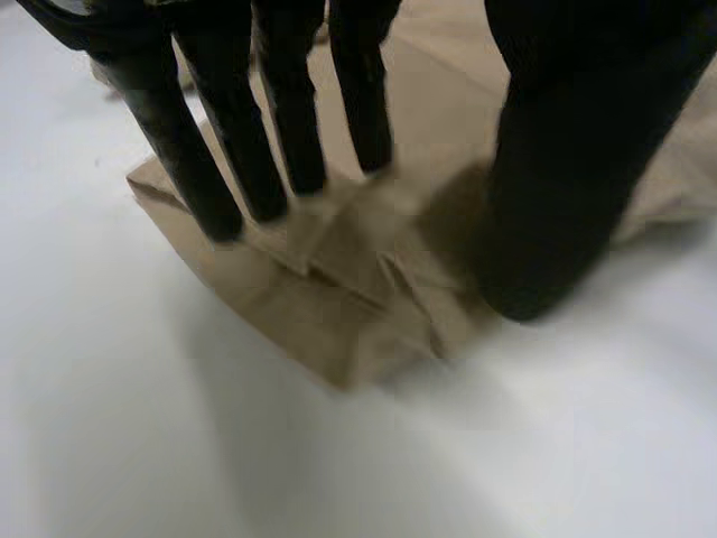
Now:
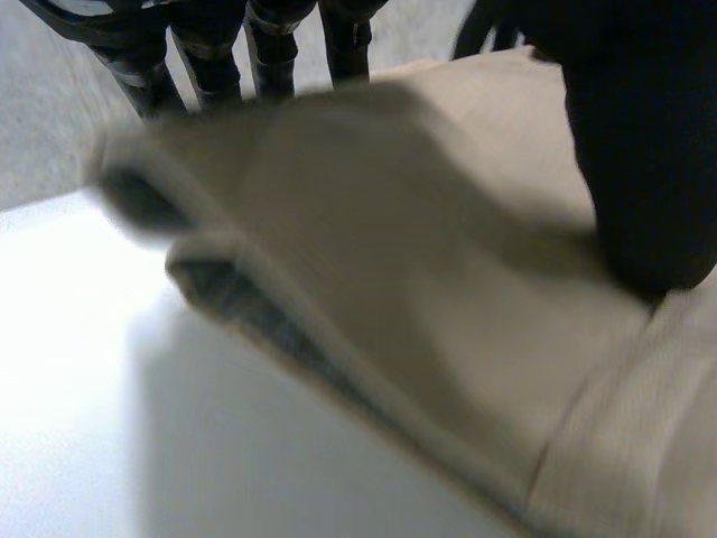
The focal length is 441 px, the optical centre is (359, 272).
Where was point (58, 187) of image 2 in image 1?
out of view
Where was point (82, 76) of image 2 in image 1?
out of view
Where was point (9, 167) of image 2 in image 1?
out of view
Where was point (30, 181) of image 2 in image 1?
out of view
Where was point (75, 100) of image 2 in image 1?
out of view
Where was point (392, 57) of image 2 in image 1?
out of view
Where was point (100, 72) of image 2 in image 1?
out of view
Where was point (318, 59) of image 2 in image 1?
out of view
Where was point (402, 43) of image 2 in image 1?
out of view
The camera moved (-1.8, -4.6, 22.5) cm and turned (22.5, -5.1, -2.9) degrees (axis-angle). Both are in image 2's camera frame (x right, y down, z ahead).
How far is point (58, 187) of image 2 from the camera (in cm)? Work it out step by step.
Same point in image 1: out of view, so can't triangulate
Depth by eye ≈ 51.2 cm
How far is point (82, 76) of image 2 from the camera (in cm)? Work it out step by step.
Same point in image 1: out of view, so can't triangulate
Depth by eye ≈ 49.4 cm
